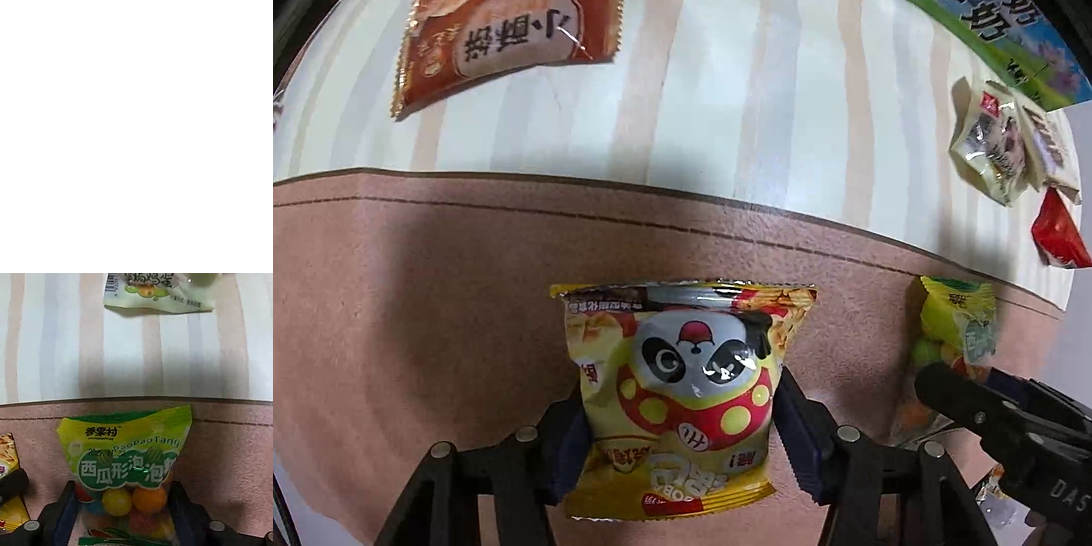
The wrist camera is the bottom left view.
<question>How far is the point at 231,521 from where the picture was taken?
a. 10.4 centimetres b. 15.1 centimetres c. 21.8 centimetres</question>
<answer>a</answer>
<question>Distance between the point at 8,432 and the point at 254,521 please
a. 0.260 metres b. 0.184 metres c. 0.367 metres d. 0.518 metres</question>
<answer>b</answer>
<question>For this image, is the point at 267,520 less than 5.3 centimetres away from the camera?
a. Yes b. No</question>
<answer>b</answer>
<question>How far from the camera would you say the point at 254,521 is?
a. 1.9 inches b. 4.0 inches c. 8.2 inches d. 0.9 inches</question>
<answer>b</answer>
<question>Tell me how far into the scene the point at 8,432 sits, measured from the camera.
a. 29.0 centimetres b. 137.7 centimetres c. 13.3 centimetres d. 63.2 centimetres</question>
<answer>c</answer>
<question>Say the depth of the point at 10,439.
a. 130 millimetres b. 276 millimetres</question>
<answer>a</answer>
